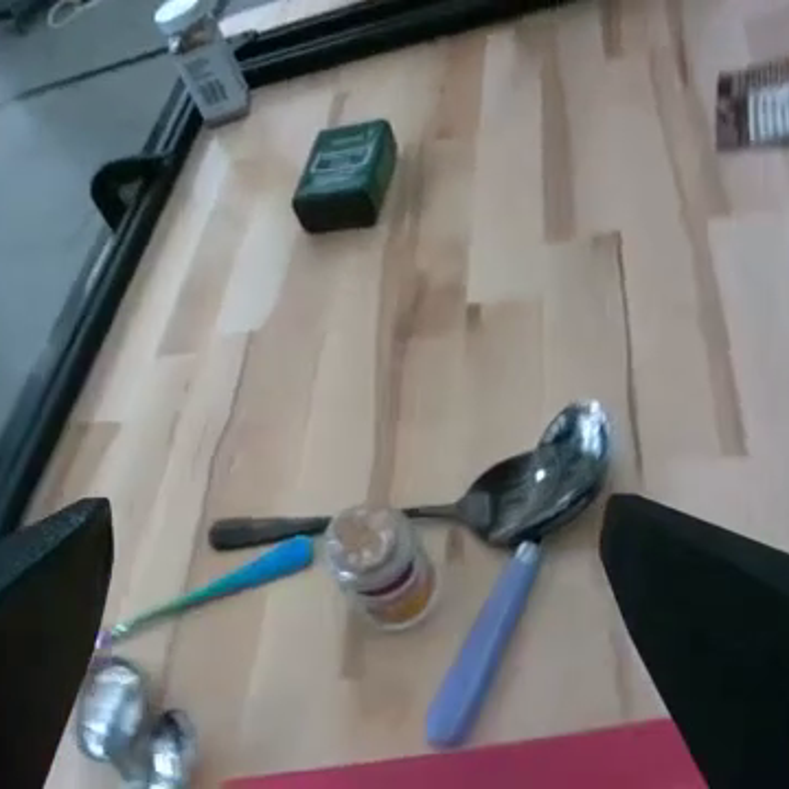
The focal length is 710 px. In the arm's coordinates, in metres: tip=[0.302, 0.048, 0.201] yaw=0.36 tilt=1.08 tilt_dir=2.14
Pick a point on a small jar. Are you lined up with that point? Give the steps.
Small jar: at (378, 566)
Where the gripper would land if lowered straight down: (517, 766)
Offset right in the picture ~ -0.039 m
Offset up in the picture ~ 0.076 m
Picture right, in the arm's axes = (cos(yaw), sin(yaw)) = (cos(0.36), sin(0.36)) = (0.936, 0.352)
Picture up, in the arm's axes = (-sin(yaw), cos(yaw)) = (-0.352, 0.936)
Move = offset right * picture right + offset up * picture up = -0.039 * (0.936, 0.352) + 0.076 * (-0.352, 0.936) = (-0.063, 0.057) m
New position = tip + move = (0.302, 0.048) + (-0.063, 0.057) = (0.239, 0.105) m
Distance to move = sqrt((-0.063)**2 + 0.057**2) = 0.085 m
Lined up (within 0.02 m)? 0.085 >= 0.02, so no
